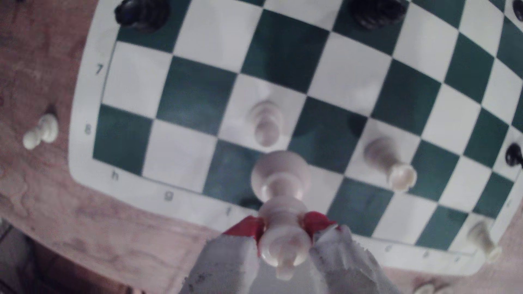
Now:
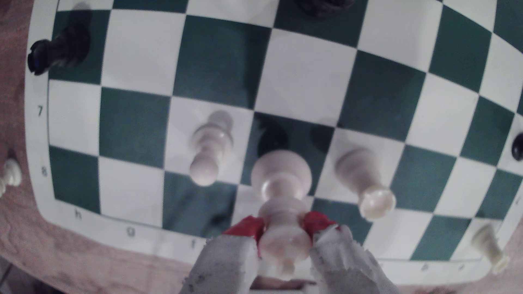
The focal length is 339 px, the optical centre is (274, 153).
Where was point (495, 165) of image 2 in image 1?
[491, 168]
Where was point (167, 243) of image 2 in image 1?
[202, 209]
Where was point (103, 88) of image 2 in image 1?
[174, 57]
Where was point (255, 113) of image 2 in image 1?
[307, 97]
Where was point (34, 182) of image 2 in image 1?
[72, 139]
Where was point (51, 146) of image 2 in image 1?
[103, 105]
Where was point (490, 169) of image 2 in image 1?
[486, 170]
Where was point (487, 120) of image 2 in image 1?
[487, 128]
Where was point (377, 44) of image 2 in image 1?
[407, 55]
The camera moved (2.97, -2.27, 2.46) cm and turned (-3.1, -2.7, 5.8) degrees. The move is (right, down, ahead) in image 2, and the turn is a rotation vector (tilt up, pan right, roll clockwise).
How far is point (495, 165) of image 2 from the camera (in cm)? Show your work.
In image 1: (491, 168)
Lens distortion: too large to triangulate
Depth ~ 16.2 cm
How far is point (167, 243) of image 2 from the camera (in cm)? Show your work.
In image 1: (202, 209)
Lens distortion: too large to triangulate
Depth ~ 16.9 cm
